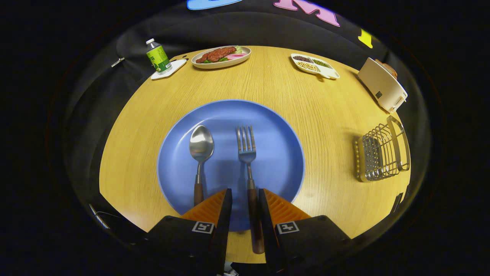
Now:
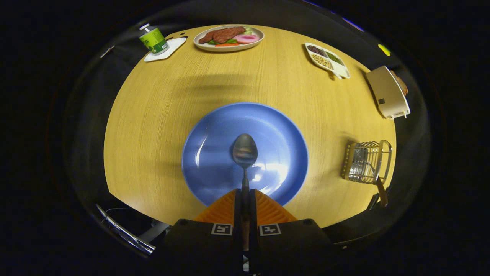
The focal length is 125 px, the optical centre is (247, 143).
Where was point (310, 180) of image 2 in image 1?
[317, 183]
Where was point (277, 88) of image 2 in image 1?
[263, 92]
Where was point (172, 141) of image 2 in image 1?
[159, 143]
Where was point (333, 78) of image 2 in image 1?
[322, 80]
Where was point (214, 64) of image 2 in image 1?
[207, 79]
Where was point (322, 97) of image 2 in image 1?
[313, 96]
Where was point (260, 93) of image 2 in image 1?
[246, 97]
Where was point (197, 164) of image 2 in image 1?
[176, 163]
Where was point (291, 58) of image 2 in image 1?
[278, 68]
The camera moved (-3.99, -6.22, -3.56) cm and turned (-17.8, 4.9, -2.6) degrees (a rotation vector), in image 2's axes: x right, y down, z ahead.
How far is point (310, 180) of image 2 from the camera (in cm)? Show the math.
Match in image 1: (317, 183)
Lens distortion: too large to triangulate
Estimated depth ≈ 21.8 cm
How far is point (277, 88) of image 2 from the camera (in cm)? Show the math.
Match in image 1: (263, 92)
Lens distortion: too large to triangulate
Estimated depth ≈ 23.6 cm
